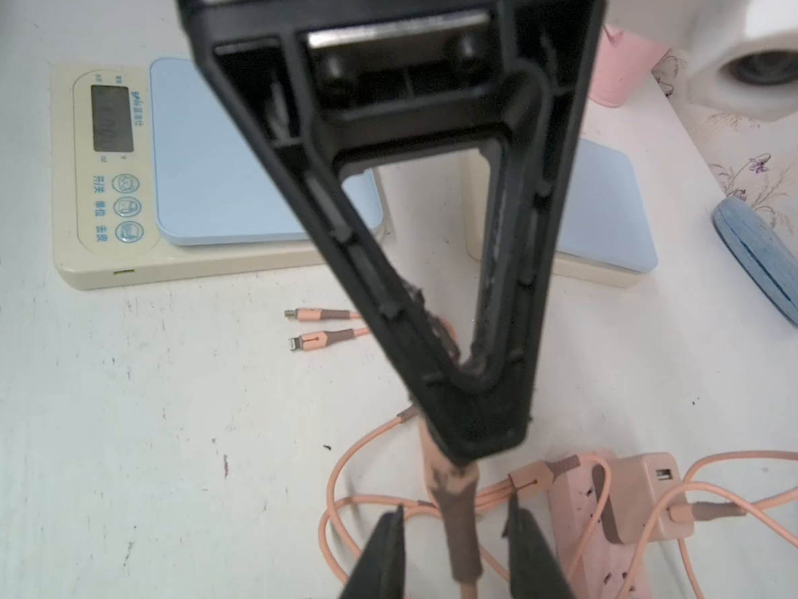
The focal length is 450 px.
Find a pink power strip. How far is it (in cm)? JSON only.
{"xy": [596, 577], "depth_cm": 25.6}
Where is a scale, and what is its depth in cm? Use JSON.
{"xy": [166, 199], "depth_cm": 24.0}
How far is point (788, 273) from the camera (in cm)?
48.0
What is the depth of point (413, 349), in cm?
8.1
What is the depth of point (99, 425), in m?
0.216
